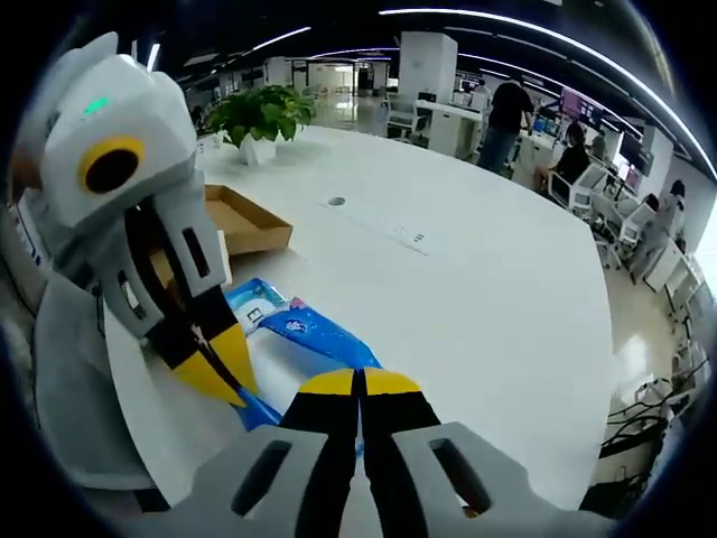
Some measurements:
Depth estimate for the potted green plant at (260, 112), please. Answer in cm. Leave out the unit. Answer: 58.5
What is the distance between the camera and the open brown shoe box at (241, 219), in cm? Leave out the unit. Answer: 45.0
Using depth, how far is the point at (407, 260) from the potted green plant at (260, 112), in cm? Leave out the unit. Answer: 64.5
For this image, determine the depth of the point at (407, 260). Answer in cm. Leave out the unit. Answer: 39.3
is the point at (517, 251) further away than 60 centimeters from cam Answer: nope
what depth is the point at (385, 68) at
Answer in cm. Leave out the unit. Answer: 444.3
